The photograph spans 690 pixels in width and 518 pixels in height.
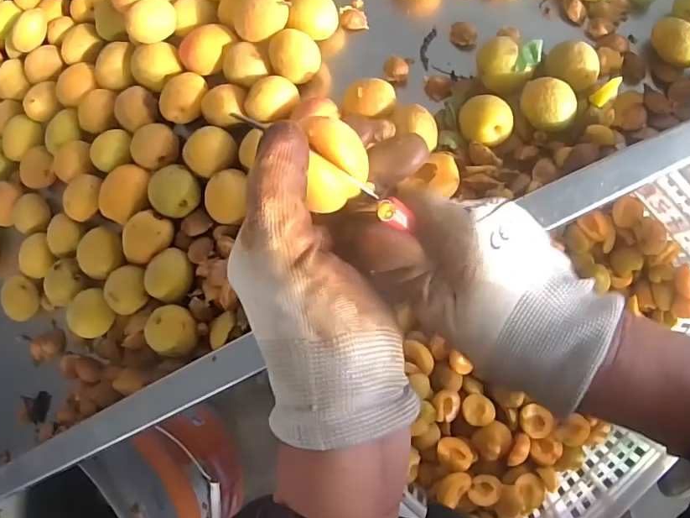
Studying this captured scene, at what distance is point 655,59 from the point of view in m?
0.34

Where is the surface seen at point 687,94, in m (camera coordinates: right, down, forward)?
(0.263, -0.137, 0.323)

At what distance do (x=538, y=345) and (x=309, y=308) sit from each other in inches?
4.16

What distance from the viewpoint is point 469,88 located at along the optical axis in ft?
1.20

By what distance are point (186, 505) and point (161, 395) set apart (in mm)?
298

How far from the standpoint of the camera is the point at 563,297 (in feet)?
0.74

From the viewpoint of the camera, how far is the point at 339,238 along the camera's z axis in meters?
0.25

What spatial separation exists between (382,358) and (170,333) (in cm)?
20.3

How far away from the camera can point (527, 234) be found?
237 mm

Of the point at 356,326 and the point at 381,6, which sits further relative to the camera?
the point at 381,6

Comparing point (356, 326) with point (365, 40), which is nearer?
point (356, 326)

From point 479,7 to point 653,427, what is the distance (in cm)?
35.8

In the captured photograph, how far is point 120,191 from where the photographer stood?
38.5cm

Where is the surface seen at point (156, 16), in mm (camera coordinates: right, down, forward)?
(-158, -204, 374)

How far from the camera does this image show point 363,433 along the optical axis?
0.20m

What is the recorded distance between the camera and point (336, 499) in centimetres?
20.6

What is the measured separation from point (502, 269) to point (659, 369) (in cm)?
9.4

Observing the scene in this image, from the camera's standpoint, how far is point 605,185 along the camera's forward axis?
300mm

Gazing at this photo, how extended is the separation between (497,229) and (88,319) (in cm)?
32.7

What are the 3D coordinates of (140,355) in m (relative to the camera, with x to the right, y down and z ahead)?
(-0.167, 0.074, 0.388)
